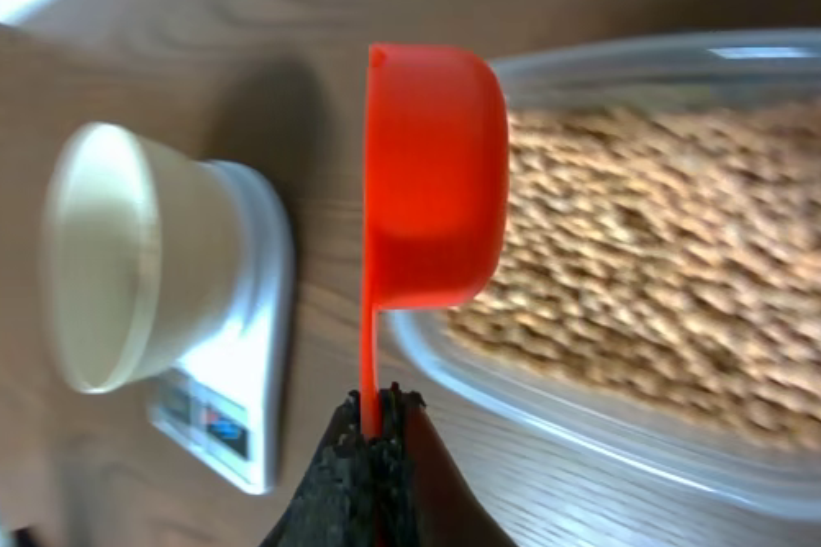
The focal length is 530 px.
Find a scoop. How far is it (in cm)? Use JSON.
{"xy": [436, 112], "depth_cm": 9.8}
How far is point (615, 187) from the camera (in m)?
0.168
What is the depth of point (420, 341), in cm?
19.7
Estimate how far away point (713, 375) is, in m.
0.151
